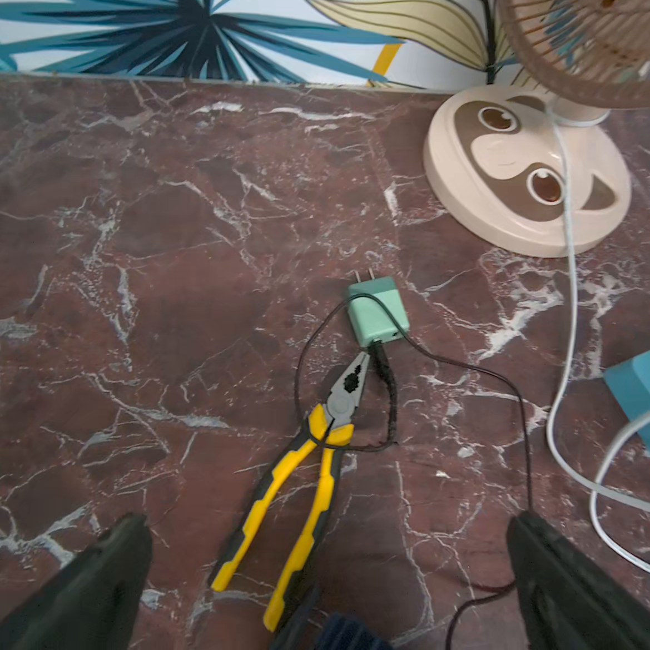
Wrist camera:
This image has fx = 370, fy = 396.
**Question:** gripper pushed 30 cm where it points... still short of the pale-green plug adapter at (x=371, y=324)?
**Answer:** No.

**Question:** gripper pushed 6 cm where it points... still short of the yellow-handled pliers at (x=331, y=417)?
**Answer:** Yes.

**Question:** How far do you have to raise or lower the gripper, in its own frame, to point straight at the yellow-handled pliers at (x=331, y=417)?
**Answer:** 9.8 cm down.

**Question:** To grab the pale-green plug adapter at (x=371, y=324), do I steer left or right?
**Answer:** Right.

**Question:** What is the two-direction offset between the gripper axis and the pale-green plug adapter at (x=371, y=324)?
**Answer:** 3.4 cm right, 5.2 cm down.

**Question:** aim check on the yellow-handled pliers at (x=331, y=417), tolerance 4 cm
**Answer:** No.

